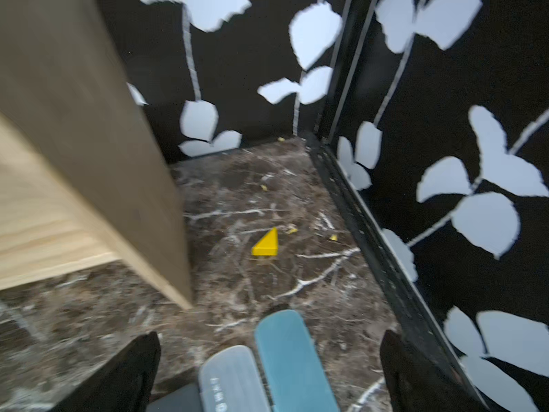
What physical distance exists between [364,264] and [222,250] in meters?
0.250

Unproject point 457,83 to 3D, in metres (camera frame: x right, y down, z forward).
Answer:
(0.238, -0.148, 0.312)

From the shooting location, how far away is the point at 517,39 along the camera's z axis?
252 millimetres

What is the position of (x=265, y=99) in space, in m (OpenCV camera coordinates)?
(-0.020, -0.215, 0.506)

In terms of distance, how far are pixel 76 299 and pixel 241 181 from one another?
1.067 feet

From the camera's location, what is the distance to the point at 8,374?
0.928 ft

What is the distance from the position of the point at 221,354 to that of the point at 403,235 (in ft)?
1.227

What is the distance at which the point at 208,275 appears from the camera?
0.374 meters

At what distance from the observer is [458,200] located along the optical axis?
1.125 feet

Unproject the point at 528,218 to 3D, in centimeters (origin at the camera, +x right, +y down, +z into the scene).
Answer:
(29.0, 1.3, 27.4)

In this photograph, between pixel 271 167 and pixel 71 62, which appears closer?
pixel 71 62

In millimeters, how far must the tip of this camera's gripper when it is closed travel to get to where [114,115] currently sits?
225

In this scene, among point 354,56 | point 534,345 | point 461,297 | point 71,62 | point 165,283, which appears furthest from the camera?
point 354,56

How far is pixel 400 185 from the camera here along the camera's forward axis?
16.97 inches

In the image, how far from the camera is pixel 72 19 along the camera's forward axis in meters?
0.171

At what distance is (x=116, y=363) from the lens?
0.232ft

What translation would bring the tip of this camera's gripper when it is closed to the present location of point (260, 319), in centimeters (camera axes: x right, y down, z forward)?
(-1.9, 11.0, 25.6)

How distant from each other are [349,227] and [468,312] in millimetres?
213

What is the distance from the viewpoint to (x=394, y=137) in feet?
1.377

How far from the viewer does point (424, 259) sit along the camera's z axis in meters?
0.418

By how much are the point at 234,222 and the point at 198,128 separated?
0.220 metres

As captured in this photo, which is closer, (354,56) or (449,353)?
(449,353)

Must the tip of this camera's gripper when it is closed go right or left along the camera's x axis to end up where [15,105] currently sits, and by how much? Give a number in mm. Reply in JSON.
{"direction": "left", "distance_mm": 119}

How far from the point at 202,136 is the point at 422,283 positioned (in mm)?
524

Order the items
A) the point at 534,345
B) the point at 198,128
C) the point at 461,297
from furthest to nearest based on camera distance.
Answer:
1. the point at 198,128
2. the point at 461,297
3. the point at 534,345

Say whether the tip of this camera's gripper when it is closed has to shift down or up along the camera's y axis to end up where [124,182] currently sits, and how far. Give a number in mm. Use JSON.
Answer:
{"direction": "up", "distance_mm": 73}

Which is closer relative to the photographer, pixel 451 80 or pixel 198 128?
pixel 451 80
